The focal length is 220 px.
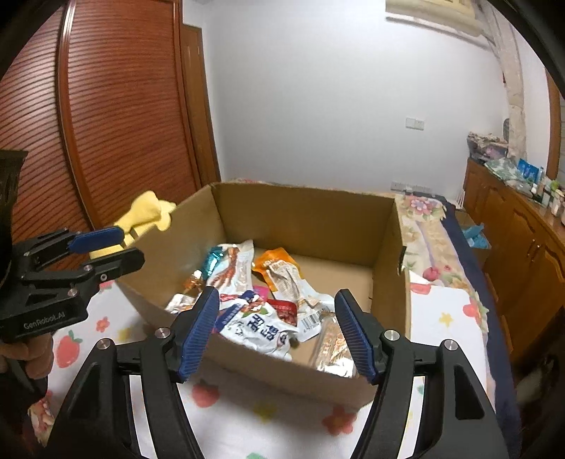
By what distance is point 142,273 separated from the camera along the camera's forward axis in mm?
255

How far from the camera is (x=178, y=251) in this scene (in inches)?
12.51

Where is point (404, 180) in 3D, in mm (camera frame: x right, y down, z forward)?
(1187, -502, 1718)

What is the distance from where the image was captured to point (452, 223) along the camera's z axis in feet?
2.92

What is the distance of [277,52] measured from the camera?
1.44m

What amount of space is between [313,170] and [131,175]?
1.61 metres

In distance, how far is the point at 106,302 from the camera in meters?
0.31

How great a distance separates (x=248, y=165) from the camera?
2.20m

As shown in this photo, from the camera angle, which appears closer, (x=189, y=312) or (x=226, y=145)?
(x=189, y=312)

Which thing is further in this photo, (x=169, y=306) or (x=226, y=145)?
(x=226, y=145)

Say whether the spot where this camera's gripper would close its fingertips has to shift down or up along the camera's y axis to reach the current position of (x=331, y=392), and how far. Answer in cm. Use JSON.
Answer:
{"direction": "down", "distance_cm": 8.8}

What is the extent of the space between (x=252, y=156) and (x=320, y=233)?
6.538ft

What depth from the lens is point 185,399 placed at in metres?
0.18

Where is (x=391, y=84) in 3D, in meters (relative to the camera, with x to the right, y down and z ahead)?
(0.948, -1.242, 1.293)

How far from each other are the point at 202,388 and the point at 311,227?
0.28 m

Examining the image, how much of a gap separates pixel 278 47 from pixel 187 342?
216.5 cm

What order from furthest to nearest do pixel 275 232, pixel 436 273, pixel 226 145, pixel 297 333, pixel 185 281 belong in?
pixel 226 145 > pixel 436 273 > pixel 275 232 > pixel 185 281 > pixel 297 333

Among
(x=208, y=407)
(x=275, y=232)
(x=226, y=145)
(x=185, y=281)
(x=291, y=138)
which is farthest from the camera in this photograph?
(x=226, y=145)

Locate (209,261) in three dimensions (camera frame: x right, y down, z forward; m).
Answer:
(-0.115, 0.046, 0.358)

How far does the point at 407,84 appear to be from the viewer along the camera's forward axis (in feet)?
4.04

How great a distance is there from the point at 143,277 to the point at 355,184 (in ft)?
6.52

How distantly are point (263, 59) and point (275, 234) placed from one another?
6.447 ft

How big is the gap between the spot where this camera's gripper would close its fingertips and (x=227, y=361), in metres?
0.11

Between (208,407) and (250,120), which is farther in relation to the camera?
(250,120)

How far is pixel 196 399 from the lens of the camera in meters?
0.18

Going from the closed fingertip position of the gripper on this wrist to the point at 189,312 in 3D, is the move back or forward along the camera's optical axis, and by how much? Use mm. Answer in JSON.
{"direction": "back", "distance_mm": 38}

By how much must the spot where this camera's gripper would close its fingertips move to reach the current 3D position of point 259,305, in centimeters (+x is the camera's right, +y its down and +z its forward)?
(-2.1, 4.8, 12.1)
